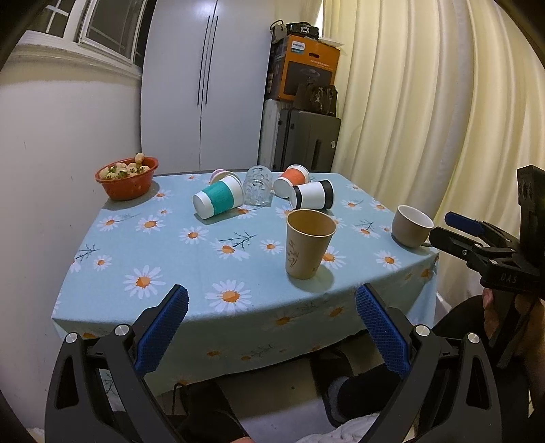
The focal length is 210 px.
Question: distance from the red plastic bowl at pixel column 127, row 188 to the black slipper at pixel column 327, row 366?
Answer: 72.2 centimetres.

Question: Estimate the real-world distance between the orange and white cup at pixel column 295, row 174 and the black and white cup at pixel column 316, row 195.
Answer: 10.1 centimetres.

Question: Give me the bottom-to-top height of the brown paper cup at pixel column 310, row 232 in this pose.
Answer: 8.5 centimetres.

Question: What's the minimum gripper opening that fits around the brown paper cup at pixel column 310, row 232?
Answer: 5.7 centimetres.

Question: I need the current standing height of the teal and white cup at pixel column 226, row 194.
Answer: 6.7 centimetres.

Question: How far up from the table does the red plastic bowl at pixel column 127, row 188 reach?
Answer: 7.0 centimetres.

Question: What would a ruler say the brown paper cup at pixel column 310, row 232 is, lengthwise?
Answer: 10.2 centimetres.

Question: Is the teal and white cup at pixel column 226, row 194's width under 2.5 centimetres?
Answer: No.

